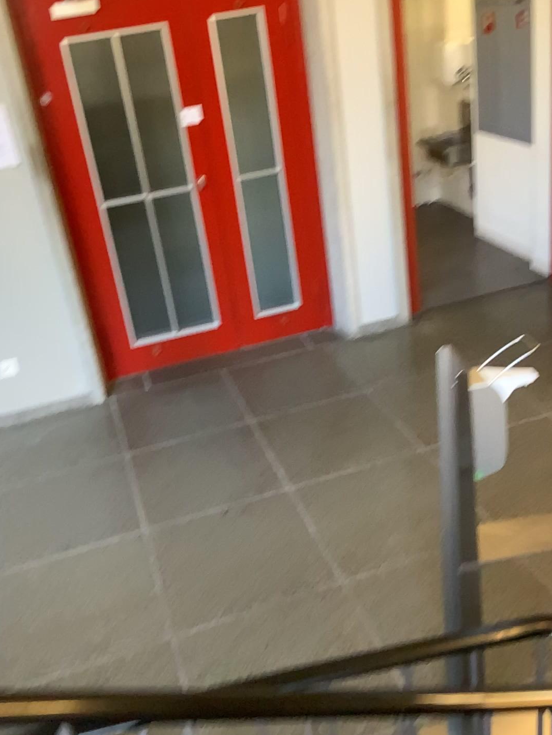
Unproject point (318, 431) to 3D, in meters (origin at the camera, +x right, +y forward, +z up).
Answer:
(0.22, 4.22, -0.32)

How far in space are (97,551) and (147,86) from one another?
8.10ft

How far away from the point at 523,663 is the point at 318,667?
1791 millimetres

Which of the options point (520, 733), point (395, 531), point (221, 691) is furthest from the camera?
point (395, 531)

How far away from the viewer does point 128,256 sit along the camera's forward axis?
4.84m

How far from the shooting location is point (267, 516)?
3.62 m

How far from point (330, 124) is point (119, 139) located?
1.18m

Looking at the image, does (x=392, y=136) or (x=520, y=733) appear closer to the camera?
(x=520, y=733)

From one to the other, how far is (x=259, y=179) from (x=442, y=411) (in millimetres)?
3214

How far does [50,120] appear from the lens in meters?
4.30

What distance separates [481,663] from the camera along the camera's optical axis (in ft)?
8.84

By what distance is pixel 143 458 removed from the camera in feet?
13.8

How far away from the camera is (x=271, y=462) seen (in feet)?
13.2

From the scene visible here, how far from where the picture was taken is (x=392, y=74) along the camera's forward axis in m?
4.63

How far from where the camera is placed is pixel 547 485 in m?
3.52

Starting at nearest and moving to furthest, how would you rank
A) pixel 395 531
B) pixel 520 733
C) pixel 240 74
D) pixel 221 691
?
1. pixel 221 691
2. pixel 520 733
3. pixel 395 531
4. pixel 240 74

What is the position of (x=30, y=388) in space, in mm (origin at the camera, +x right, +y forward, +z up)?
(-1401, 4736, -120)

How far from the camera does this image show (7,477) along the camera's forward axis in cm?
422

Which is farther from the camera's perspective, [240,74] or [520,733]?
[240,74]

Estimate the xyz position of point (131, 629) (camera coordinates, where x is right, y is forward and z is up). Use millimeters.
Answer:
(-539, 3118, -979)

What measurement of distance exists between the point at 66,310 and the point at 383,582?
2.45 m

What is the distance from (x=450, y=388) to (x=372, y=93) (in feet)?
10.2
